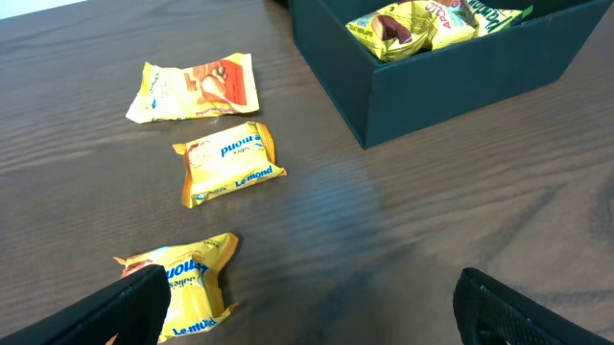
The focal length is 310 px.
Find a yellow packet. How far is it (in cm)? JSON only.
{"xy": [228, 157], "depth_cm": 23.9}
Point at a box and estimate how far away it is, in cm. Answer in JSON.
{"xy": [395, 97], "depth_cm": 22.4}
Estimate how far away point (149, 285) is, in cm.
8.7
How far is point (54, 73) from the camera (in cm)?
36.8
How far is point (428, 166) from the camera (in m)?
0.247
